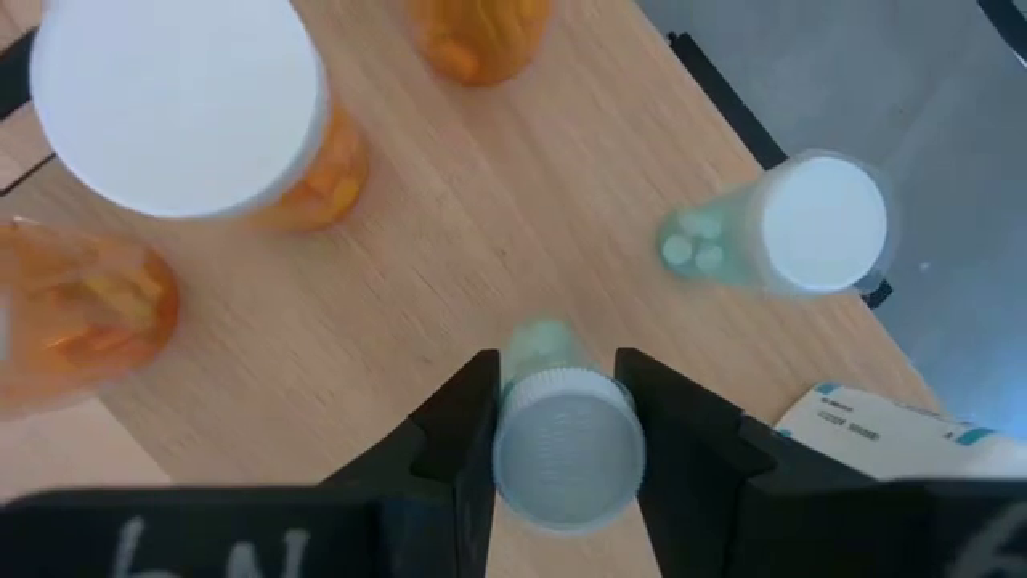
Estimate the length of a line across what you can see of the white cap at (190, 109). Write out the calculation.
True size ≈ 4.6 cm
Endpoints: (37, 109), (328, 109)
Apparent size = 328 - 37 = 291 px
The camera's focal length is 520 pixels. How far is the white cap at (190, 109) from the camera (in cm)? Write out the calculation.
Distance = focal length × true size / apparent size = 520 × 4.6 / 291 = 8.2 cm
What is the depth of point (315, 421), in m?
0.152
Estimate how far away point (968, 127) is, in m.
1.124
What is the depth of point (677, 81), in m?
0.157
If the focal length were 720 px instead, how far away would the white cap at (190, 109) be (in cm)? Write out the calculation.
Distance = focal length × true size / apparent size = 720 × 4.6 / 291 = 11.4 cm
